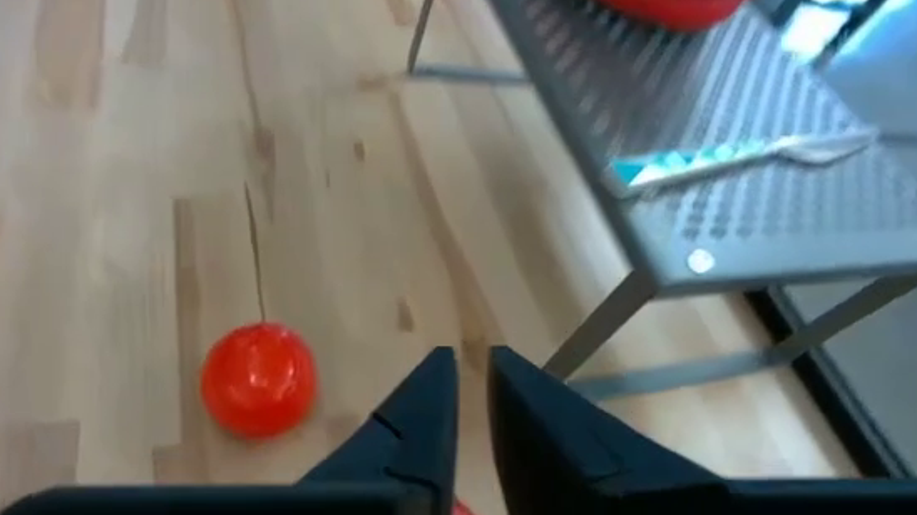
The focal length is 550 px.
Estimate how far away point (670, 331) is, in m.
0.384
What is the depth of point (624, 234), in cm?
22.7
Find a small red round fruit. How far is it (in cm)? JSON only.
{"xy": [256, 387], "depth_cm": 24.2}
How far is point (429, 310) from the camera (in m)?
0.341
